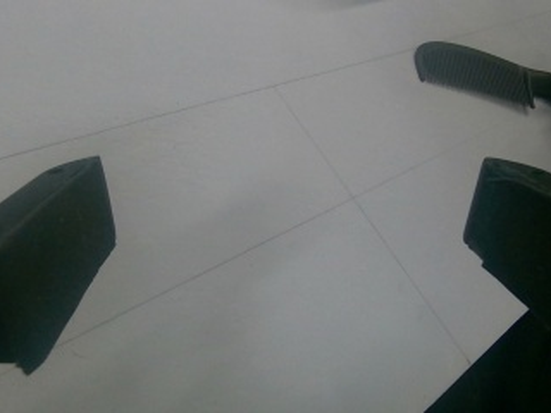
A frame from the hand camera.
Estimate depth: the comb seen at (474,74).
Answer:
~0.328 m
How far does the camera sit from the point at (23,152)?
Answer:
~0.177 m
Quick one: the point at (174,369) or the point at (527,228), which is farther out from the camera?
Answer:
the point at (174,369)
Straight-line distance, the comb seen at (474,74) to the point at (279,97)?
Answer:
~0.193 m
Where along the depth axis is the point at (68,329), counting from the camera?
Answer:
~0.148 m
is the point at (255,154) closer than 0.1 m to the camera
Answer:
nope
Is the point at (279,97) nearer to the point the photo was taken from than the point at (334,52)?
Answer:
yep
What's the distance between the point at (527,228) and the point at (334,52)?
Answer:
~0.242 m
